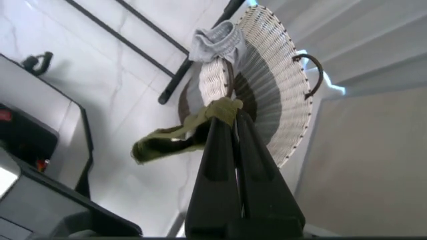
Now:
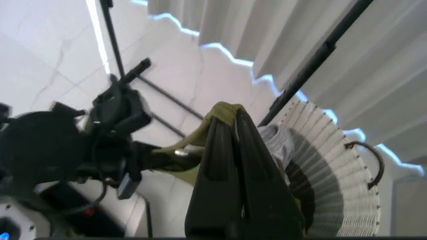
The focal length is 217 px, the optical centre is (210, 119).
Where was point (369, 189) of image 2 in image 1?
[305, 99]
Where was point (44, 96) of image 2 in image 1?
out of view
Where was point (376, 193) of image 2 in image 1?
[310, 103]
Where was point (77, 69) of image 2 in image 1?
out of view
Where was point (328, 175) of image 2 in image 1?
[272, 88]
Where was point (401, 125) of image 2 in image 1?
[341, 47]
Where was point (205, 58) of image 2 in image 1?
out of view
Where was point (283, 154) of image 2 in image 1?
[235, 58]
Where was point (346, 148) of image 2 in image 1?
[293, 61]
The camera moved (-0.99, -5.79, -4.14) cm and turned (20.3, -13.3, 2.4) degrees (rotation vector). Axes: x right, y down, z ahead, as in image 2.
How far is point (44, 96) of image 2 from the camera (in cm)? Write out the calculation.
Same point in image 1: out of view, so can't triangulate
Depth by eye ≈ 104.8 cm
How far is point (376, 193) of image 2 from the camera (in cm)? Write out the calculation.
Same point in image 1: (310, 103)
Lens distortion: too large to triangulate
Depth by eye ≈ 61.9 cm
